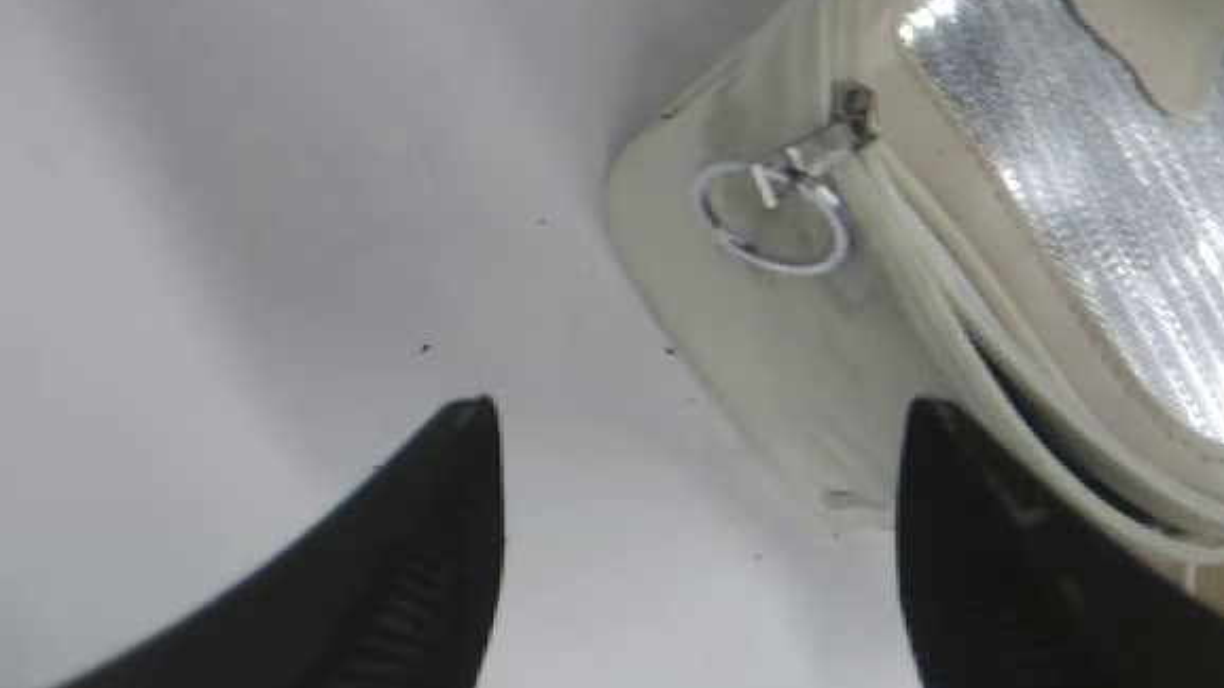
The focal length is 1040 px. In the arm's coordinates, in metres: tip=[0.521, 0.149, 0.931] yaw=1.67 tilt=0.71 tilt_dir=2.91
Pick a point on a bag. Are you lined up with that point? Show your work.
Bag: pixel (1023, 174)
Spot straight below the gripper: (518, 502)
Gap right in the picture ≈ 0.071 m
Gap up in the picture ≈ 0.057 m
Picture right, in the arm's axes = (cos(yaw), sin(yaw)) = (cos(1.67), sin(1.67)) = (-0.099, 0.995)
Picture up, in the arm's axes = (-sin(yaw), cos(yaw)) = (-0.995, -0.099)
Move = gap right * picture right + gap up * picture up = 0.071 * (-0.099, 0.995) + 0.057 * (-0.995, -0.099) = (-0.064, 0.065) m
Target = tip + move = (0.521, 0.149) + (-0.064, 0.065) = (0.457, 0.214) m
Distance to move = sqrt((-0.064)^2 + 0.065^2) = 0.091 m
Lined up (within 0.02 m)? 0.091 >= 0.02, so no
